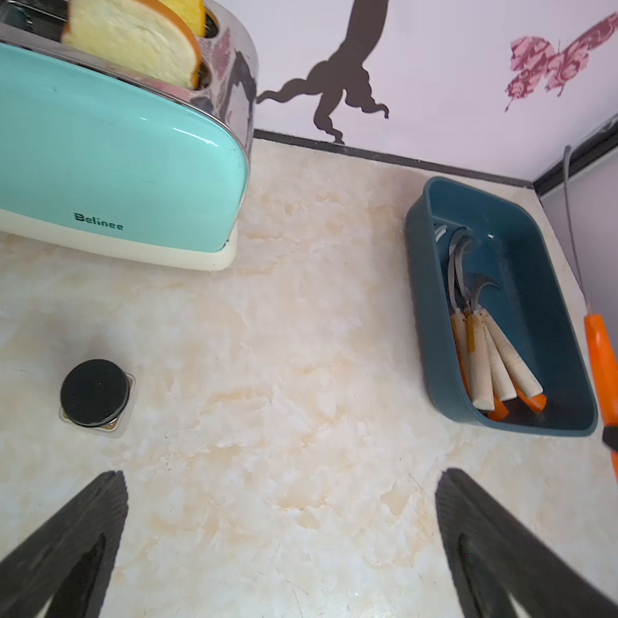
### What's the planar correction from the current tool axis to the toaster at [79, 155]? Use m. Positive means left and up.
[+0.149, +0.059]

### The gripper needs to line up with the jar at [95, 393]; what side-to-side move does that take? Use m. Positive means left.
+0.125

### L/R offset to the storage box at [422, 299] from the tips? Use m. Positive means left.
-0.203

### Left or right: where is the orange sickle at [604, 364] relative to the jaws?
right

### Give the along-axis distance from the fingertip plane to the toaster at [79, 155]. Use m.
0.213

### What is the projected distance from the fingertips to the orange sickle at [604, 364] along the approach direction? Use m.
0.154

